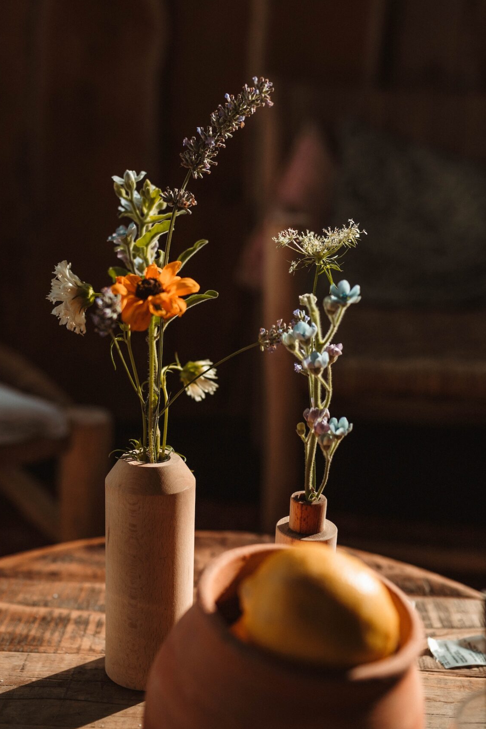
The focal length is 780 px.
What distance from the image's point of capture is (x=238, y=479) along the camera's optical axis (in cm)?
206

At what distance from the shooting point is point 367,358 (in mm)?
1412

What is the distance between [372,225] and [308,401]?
44 cm

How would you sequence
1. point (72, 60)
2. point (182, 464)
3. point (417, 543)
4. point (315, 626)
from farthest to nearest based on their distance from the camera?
point (72, 60), point (417, 543), point (182, 464), point (315, 626)

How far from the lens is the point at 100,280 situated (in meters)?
2.26

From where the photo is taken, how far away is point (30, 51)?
2.10 metres

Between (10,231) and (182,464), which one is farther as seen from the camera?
(10,231)

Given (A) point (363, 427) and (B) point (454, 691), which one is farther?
(A) point (363, 427)

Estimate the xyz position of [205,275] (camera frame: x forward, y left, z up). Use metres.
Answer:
(2.31, 0.11, 0.26)

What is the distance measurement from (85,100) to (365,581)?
192 centimetres

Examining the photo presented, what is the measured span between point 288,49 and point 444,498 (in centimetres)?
131

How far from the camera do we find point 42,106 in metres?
2.14

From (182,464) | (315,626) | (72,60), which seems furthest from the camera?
(72,60)

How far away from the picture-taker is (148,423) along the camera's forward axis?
24.2 inches

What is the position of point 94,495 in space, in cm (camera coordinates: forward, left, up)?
(138, 27, -23)

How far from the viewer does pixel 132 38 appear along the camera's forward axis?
2.13 meters

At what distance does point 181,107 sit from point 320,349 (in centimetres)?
176

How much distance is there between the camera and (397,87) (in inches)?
83.8

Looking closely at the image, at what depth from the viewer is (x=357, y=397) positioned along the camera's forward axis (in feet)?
4.75

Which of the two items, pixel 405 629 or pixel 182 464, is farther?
pixel 182 464

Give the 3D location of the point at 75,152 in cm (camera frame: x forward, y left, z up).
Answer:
(217, 47, 59)

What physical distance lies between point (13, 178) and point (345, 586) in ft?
6.39

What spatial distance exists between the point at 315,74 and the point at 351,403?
1020mm
